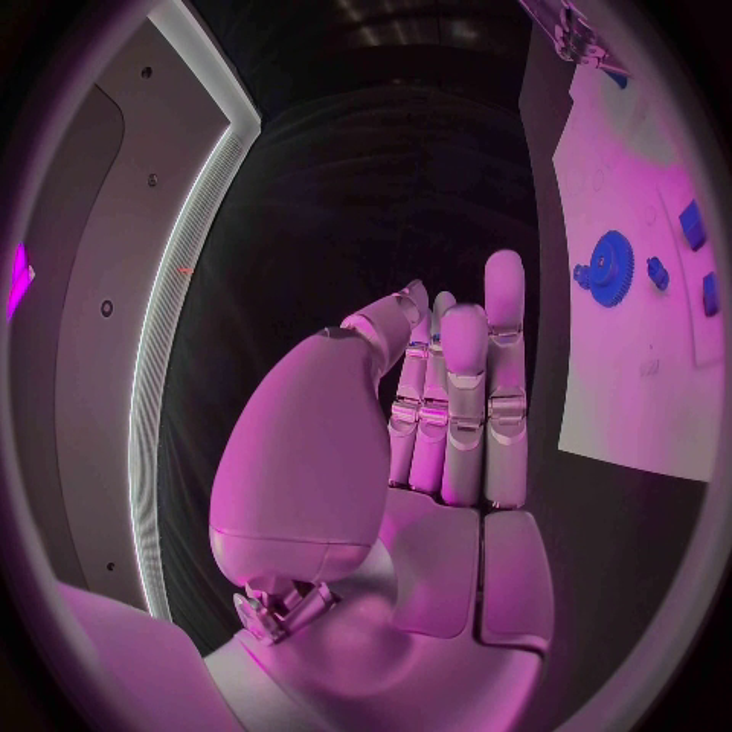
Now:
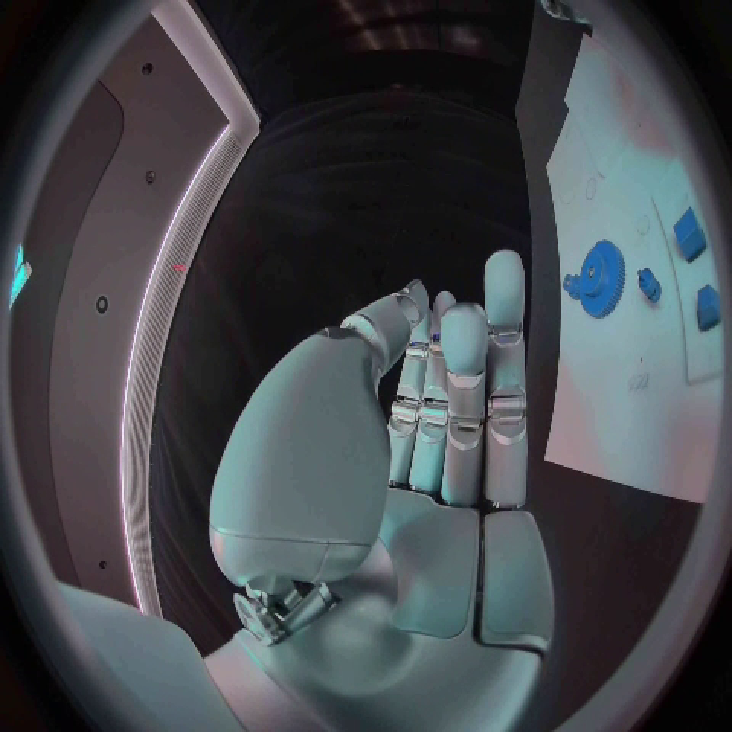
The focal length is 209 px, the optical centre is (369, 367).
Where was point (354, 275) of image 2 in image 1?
[360, 270]
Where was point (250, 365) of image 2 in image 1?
[256, 364]
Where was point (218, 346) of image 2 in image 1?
[224, 346]
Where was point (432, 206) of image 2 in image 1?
[436, 200]
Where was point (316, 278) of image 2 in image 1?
[321, 275]
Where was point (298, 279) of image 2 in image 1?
[303, 277]
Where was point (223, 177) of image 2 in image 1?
[225, 178]
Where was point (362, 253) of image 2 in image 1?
[367, 249]
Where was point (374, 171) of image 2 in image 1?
[377, 167]
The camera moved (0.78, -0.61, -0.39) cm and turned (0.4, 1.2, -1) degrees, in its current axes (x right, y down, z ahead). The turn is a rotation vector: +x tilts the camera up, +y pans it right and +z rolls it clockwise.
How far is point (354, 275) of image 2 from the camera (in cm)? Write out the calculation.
Same point in image 1: (360, 270)
Lens distortion: too large to triangulate
Depth ≈ 61.0 cm
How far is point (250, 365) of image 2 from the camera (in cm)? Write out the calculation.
Same point in image 1: (256, 364)
Lens distortion: too large to triangulate
Depth ≈ 69.7 cm
